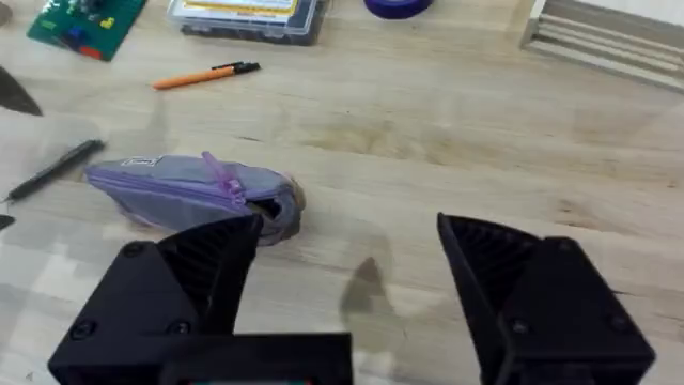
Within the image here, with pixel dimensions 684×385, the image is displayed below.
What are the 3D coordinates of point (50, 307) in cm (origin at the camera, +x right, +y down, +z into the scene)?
(-34.4, 14.0, 45.3)

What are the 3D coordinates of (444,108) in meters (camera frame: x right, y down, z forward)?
(0.112, -0.091, 0.452)

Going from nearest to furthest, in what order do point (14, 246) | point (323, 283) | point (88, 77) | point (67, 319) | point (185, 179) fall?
point (185, 179) → point (323, 283) → point (67, 319) → point (14, 246) → point (88, 77)

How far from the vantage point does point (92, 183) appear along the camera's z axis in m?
0.392

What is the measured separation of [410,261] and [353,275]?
0.204 ft

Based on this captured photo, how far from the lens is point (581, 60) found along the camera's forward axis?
435mm

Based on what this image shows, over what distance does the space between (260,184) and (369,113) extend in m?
0.166

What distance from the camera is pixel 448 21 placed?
0.486 metres

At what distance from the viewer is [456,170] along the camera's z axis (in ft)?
1.406

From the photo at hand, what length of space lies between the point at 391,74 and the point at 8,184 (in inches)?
20.43

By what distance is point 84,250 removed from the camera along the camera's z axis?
46.8 cm

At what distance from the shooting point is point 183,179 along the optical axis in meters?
0.374

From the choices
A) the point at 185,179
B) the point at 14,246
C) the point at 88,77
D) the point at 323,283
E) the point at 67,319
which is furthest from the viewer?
the point at 88,77

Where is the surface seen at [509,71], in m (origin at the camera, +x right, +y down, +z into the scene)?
(0.189, -0.135, 0.454)

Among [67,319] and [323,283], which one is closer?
[323,283]

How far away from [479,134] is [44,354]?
1.792 feet

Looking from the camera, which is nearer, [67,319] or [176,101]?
[67,319]

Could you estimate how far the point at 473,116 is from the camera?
444mm

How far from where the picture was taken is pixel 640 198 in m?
0.392

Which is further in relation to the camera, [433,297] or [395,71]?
[395,71]

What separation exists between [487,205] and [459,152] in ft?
0.219

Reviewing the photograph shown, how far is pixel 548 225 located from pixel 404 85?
0.223m

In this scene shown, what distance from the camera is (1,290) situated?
18.46 inches
